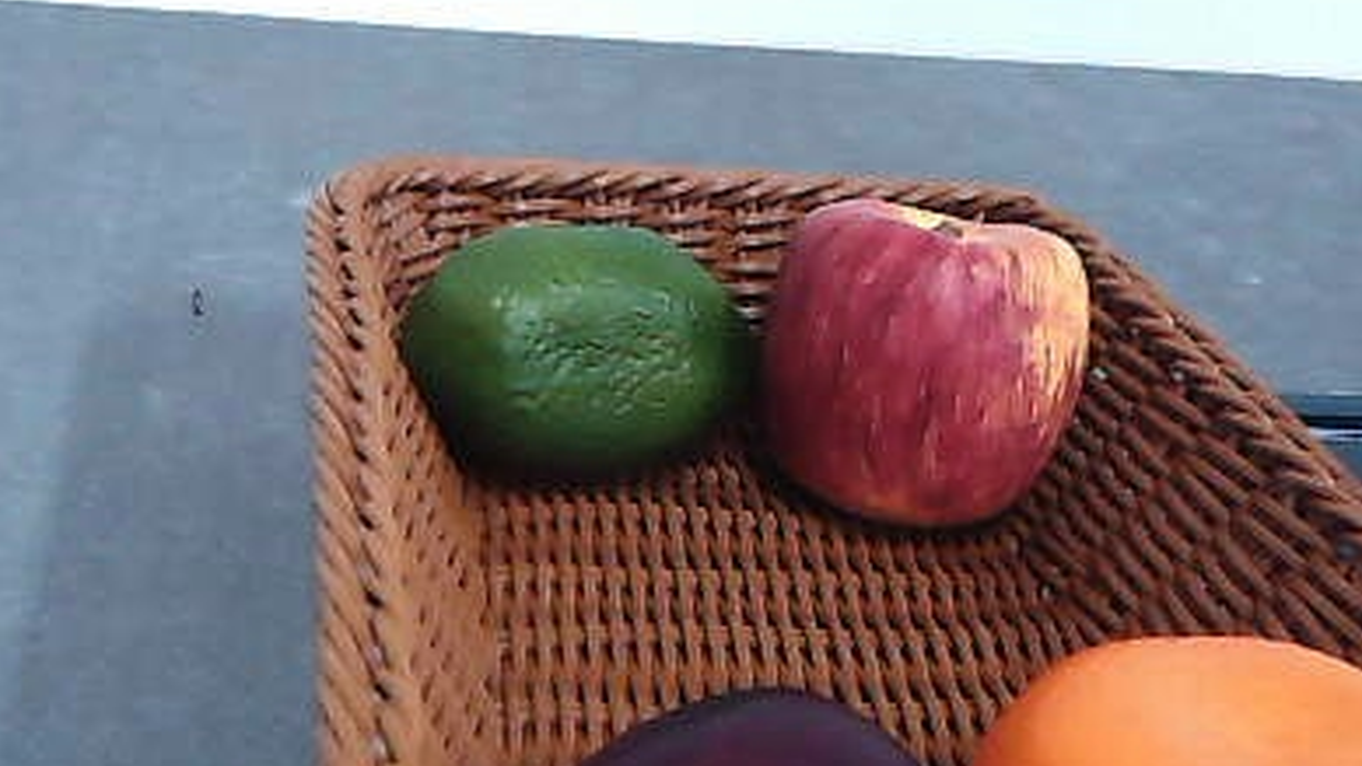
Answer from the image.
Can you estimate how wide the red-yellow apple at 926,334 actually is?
Roughly 67 millimetres.

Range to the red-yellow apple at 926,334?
Close to 331 millimetres.

